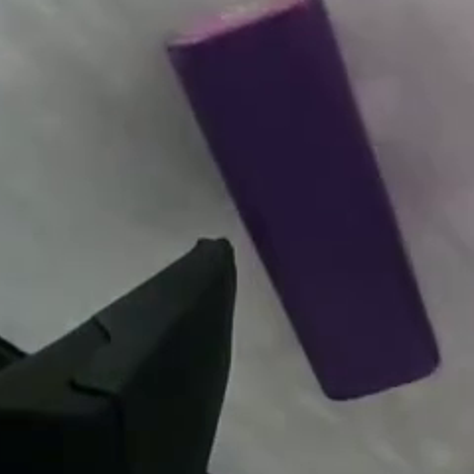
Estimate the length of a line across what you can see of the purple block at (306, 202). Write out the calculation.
Real span ~ 2.4 cm
Edge pixels: (245, 227), (379, 173)
Span in pixels = sqrt((379 - 245)**2 + (227 - 173)**2) = 144 px
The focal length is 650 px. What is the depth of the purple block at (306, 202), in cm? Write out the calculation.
Distance = focal length * real span / span in pixels = 650 * 2.4 / 144 = 10.8 cm
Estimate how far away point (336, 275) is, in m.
0.114
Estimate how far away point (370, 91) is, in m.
0.120
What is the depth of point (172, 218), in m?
0.130
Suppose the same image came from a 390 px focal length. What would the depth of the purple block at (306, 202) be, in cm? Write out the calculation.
Distance = focal length * real span / span in pixels = 390 * 2.4 / 144 = 6.5 cm
